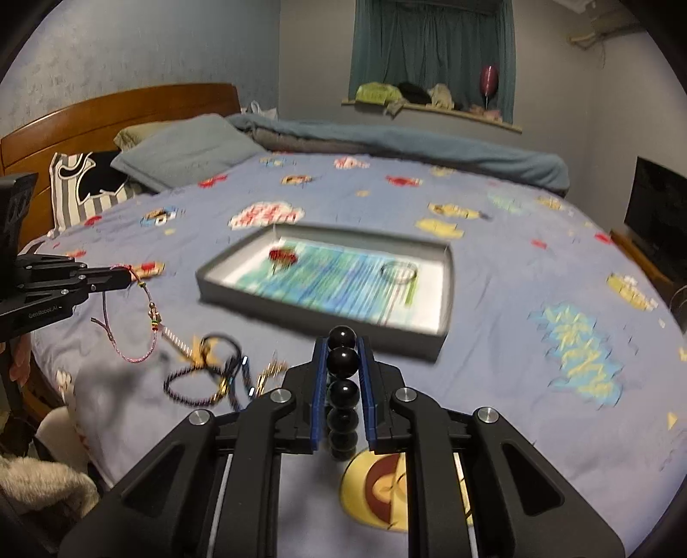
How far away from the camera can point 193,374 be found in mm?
222

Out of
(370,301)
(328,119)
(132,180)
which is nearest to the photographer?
(370,301)

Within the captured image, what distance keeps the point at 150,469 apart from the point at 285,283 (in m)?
0.304

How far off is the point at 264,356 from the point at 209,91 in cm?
186.0

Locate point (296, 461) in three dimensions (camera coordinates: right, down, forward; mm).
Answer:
(-32, 132, 159)

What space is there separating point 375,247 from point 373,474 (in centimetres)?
30.9

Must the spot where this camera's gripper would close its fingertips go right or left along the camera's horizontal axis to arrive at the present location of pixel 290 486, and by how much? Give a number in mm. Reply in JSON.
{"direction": "left", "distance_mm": 36}

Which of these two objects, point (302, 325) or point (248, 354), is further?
point (302, 325)

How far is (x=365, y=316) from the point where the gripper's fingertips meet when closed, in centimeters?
15.3

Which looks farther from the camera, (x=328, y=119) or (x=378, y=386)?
(x=328, y=119)

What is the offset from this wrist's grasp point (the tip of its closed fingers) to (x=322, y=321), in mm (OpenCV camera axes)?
(-17, 0, 113)

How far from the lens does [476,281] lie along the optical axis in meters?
0.329

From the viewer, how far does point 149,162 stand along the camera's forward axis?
0.726m

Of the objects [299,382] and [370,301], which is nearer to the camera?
[299,382]

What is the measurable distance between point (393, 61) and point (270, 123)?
74.04 inches

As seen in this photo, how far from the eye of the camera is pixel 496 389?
19.0cm

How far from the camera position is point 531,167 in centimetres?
87.4

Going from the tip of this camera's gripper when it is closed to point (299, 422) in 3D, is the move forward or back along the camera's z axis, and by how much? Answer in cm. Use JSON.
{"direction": "back", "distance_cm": 6.5}

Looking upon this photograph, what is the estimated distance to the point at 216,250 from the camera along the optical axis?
1.391 ft

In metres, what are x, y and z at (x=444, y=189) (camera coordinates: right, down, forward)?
(0.321, -0.283, 0.736)

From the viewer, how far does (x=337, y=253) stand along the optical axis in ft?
1.321

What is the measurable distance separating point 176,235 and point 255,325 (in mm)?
361

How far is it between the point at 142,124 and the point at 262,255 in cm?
119.0

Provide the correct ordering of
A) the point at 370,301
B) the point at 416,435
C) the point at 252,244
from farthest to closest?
the point at 252,244
the point at 370,301
the point at 416,435

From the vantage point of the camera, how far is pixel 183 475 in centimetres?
3.8

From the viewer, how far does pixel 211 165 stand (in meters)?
0.880

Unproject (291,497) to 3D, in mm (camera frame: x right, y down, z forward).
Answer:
(-34, 152, 138)
